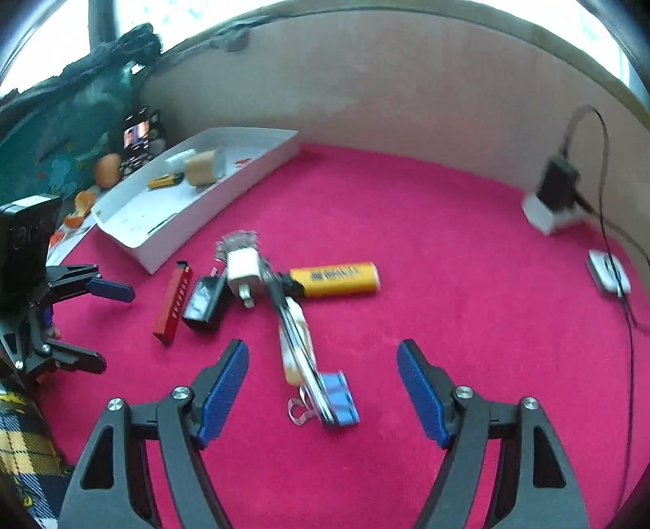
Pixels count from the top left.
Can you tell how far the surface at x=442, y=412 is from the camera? The distance from the camera to the surface at x=442, y=412 is 6 centimeters.
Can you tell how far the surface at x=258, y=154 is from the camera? The distance from the camera to the surface at x=258, y=154 is 39 centimeters.
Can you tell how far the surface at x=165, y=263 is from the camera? The distance from the camera to the surface at x=165, y=263 is 24 centimeters.
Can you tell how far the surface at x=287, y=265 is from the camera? The distance from the camera to the surface at x=287, y=265 is 22 centimeters.
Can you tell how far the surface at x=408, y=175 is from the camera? The distance from the camera to the surface at x=408, y=175 is 32 centimeters.
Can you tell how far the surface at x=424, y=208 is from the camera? The distance from the camera to the surface at x=424, y=208 is 27 centimeters.
